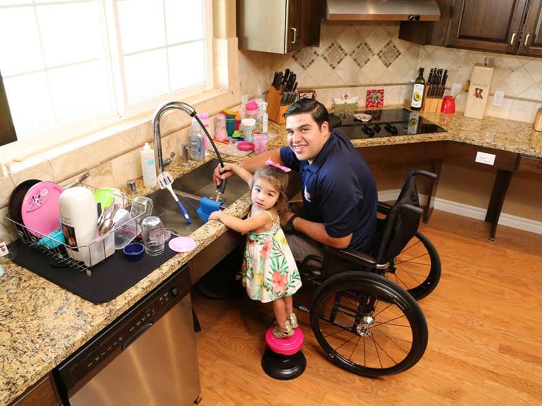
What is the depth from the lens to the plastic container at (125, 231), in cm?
174.6
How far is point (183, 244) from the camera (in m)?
1.734
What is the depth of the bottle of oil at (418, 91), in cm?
344.9
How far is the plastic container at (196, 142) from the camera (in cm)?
244.5
